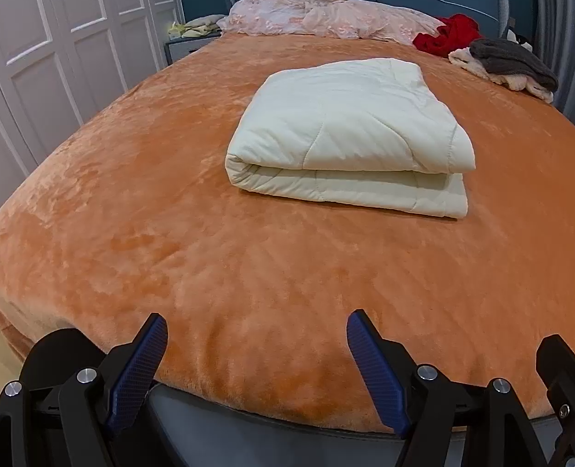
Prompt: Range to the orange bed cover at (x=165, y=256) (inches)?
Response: 9.9

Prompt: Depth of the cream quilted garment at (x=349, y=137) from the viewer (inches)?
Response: 9.7

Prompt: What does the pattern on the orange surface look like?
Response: It has a mottled, uneven pattern of lighter and darker orange.

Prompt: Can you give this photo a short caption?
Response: A puffy cream item lies folded on a wide orange surface, with gripper parts in the foreground.

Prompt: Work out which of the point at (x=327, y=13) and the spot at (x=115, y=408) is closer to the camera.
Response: spot at (x=115, y=408)

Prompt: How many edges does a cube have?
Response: A cube has twelve edges.

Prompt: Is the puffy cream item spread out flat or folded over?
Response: It is folded over on itself.

